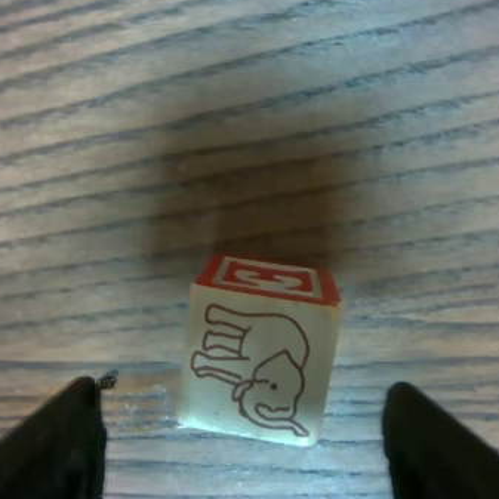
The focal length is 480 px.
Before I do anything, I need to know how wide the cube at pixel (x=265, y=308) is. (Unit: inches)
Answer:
Looks like 1.1 in.
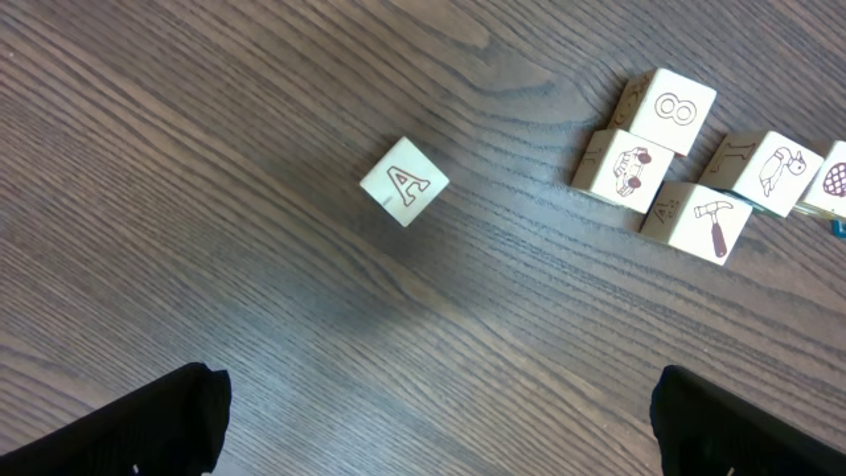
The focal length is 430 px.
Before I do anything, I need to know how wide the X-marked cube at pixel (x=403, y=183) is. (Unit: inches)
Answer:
Looks like 1.1 in.
